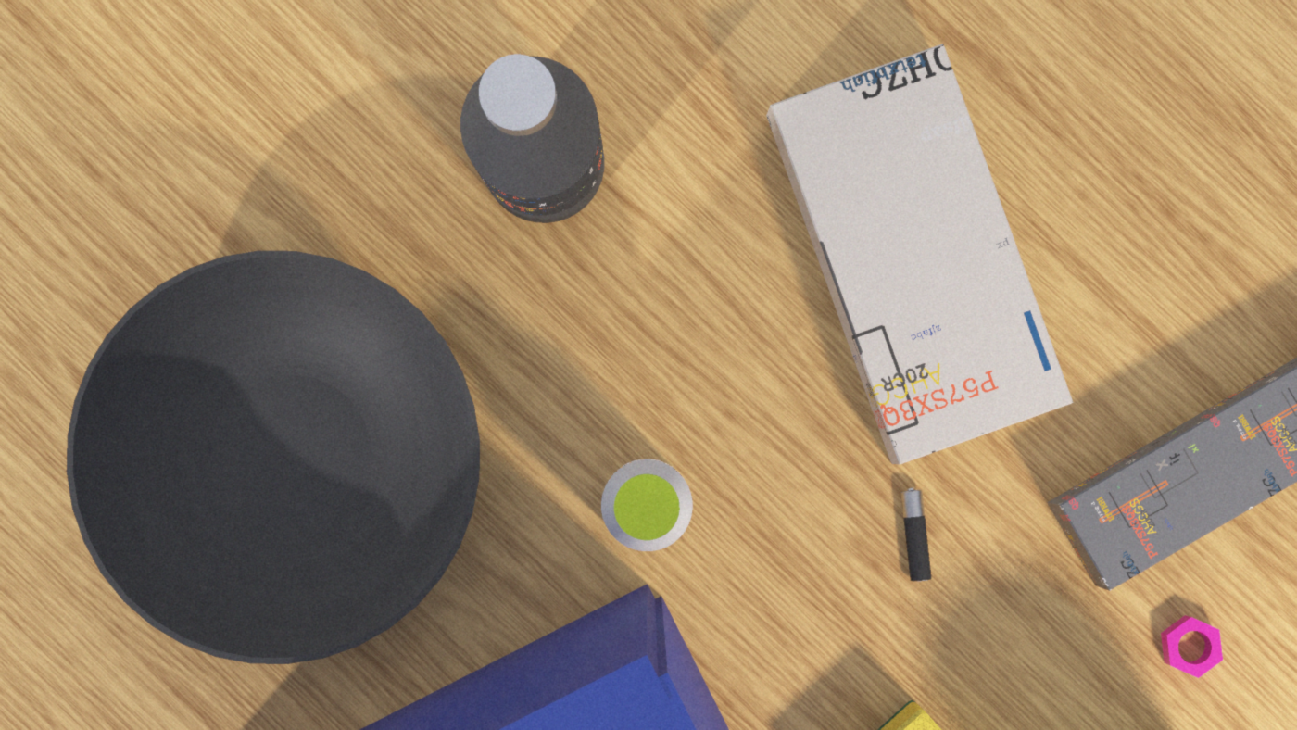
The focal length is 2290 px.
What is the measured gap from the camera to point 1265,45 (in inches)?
44.59

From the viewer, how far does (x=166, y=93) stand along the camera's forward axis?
113.2 cm

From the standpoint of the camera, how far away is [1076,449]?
1126 mm

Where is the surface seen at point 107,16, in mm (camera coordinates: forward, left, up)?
(1133, 268, 173)

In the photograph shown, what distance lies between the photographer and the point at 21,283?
1129mm

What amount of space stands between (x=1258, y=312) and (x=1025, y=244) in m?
0.120

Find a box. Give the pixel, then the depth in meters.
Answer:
(918, 255), 1.091 meters

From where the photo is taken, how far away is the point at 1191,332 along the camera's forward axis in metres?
1.128

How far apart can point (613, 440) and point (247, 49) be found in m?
0.265

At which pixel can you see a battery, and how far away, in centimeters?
[916,534], 111.5 centimeters

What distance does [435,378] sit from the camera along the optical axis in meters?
1.095

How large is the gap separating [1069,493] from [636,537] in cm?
22.2

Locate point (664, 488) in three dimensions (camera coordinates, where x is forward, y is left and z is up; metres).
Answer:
(1.039, -0.007, -0.056)

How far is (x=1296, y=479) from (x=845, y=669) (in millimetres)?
234

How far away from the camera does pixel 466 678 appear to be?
1099 mm

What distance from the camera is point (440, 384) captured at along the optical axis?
3.591 feet
